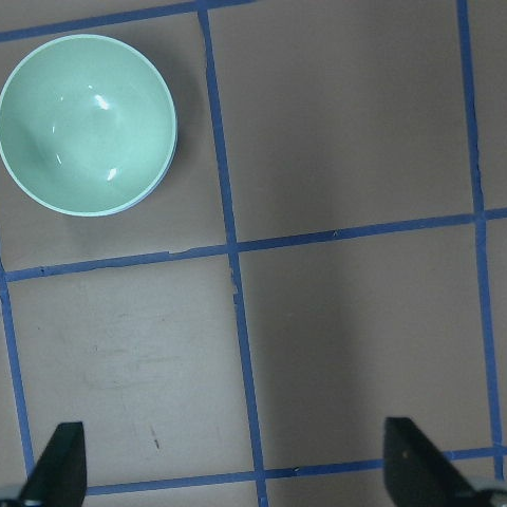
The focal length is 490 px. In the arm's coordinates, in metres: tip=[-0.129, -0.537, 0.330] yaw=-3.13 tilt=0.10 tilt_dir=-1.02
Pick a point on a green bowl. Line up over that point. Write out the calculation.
Green bowl: pixel (86, 116)
Where the gripper would land: (225, 301)
Offset right in the image ≈ -0.131 m
Offset up in the image ≈ 0.185 m
Image right, in the arm's axes = (cos(yaw), sin(yaw)) = (cos(-3.13), sin(-3.13)) = (-1.000, -0.012)
Image up, in the arm's axes = (-sin(yaw), cos(yaw)) = (0.012, -1.000)
Move = offset right × image right + offset up × image up = -0.131 × (-1.000, -0.012) + 0.185 × (0.012, -1.000) = (0.133, -0.183) m
Target = tip + move = (-0.129, -0.537) + (0.133, -0.183) = (0.004, -0.720) m
Distance to move = √(0.133² + (-0.183)²) = 0.226 m
Lined up before moving (within 0.02 m)? 0.226 ≥ 0.02, so no
